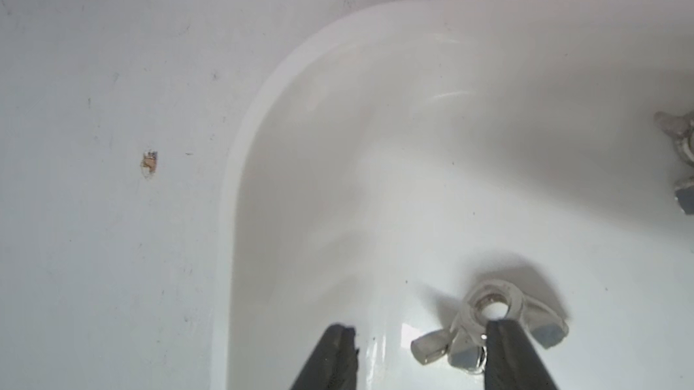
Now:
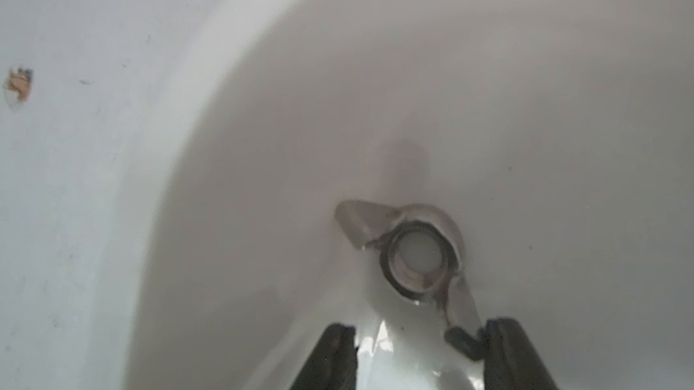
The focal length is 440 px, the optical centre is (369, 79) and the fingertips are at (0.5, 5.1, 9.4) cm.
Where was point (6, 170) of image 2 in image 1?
[146, 219]
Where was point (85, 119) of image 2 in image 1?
[192, 177]
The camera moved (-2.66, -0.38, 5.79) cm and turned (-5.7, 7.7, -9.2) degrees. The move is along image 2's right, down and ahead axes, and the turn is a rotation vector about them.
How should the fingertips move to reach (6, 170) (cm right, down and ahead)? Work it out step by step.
In image 1: (146, 219)
Lens distortion: small
Corrected for the turn = (146, 219) rotated by (5.7, -7.7, 9.2) degrees = (54, 138)
Shift in x = 54 - 6 = 48 px
Pixels from centre = 54 - 369 = -315 px
Depth = (focal length × move right - pixels from centre × move ahead) / shift = (440 × (-2.66) - (-315) × 5.79) / 48 = (-1170.4 - (-1823.85)) / 48 = 653.45 / 48 = 13.6 cm
Right of the camera ≈ -11.3 cm
Down from the camera ≈ 2.6 cm
From the fingertips = (right, down, depth) - fingertips = (-11.3, 2.6, 13.6) - (0.5, 5.1, 9.4) = (-11.8, -2.5, 4.2) cm
Would closing now pinch that exact spot? no
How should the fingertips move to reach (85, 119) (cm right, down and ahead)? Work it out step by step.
In image 1: (192, 177)
Lens distortion: small
Corrected for the turn = (192, 177) rotated by (5.7, -7.7, 9.2) degrees = (111, 101)
Shift in x = 111 - 85 = 26 px
Pixels from centre = 111 - 369 = -258 px
Depth = (focal length × move right - pixels from centre × move ahead) / shift = (440 × (-2.66) - (-258) × 5.79) / 26 = (-1170.4 - (-1493.82)) / 26 = 323.42 / 26 = 12.4 cm
Right of the camera = (x - centre x) × depth / focal length = (85 - 369) × 12.4 / 440 = -8.0 cm
Down from the camera = (y - centre y) × depth / focal length = (119 - 79) × 12.4 / 440 = 1.1 cm
From the fingertips = (right, down, depth) - fingertips = (-8.0, 1.1, 12.4) - (0.5, 5.1, 9.4) = (-8.5, -4.0, 3.0) cm
Would closing now pinch that exact spot? no
